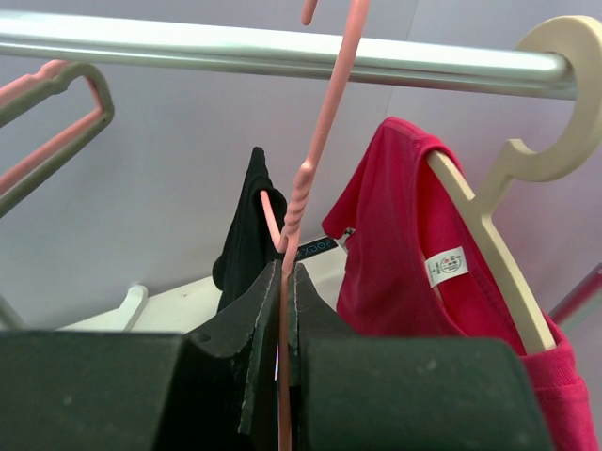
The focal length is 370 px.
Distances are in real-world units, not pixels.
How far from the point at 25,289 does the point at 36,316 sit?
65mm

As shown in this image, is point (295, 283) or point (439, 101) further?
point (439, 101)

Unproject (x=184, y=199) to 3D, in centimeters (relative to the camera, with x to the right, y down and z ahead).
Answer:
(-17.9, -4.8, 56.6)

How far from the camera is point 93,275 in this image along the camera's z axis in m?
0.578

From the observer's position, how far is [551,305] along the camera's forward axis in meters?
0.475

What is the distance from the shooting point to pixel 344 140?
0.648 meters

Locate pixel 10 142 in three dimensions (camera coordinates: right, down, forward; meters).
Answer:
(-0.314, -0.096, 0.394)

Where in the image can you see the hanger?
(315, 141)

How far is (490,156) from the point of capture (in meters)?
0.494

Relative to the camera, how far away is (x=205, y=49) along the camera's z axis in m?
0.169

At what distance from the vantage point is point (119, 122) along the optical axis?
0.445m

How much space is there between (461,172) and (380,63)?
13.4 cm

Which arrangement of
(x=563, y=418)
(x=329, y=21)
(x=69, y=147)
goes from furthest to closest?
1. (x=329, y=21)
2. (x=69, y=147)
3. (x=563, y=418)

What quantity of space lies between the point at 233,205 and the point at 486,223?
451mm

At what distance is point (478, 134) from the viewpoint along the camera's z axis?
19.73 inches

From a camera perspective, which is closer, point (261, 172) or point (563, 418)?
point (563, 418)

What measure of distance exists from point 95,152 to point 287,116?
26.7 centimetres

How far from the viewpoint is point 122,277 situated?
0.609m
